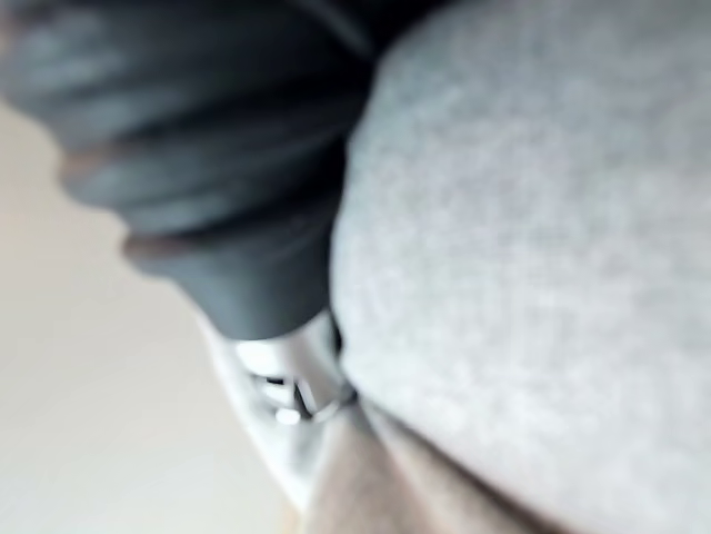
When you look at this picture and think about how far things are from the camera, which would you say is nearer, pixel <320, 342> or pixel <676, 293>? Answer in a sentence. In the comparison between pixel <320, 342> and pixel <676, 293>, the closer to the camera is pixel <676, 293>.
What is the true 3D distance from the cushion at pixel <532, 224> to pixel <508, 371>? Answer in a sentence. A string stretched from the cushion at pixel <532, 224> to pixel <508, 371> would measure 0.03 m.
